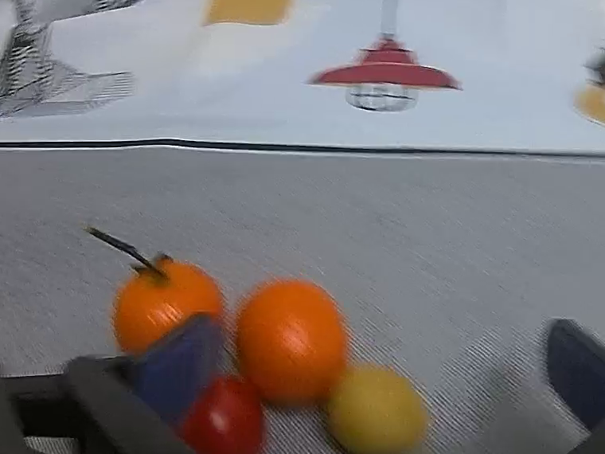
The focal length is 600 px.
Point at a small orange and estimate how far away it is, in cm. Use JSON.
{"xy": [293, 339], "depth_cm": 16.0}
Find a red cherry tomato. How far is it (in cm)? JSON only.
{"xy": [222, 425], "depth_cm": 14.8}
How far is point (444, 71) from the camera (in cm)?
33.6
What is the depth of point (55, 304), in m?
0.204
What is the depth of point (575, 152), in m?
0.276
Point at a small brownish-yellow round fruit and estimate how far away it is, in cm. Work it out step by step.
Location: (377, 415)
Endpoints: (326, 411), (426, 411)
Span in pixels = 426 - 326 = 100 px
Real span ≈ 2.7 cm
Distance = focal length * real span / span in pixels = 600 * 2.7 / 100 = 16.2 cm
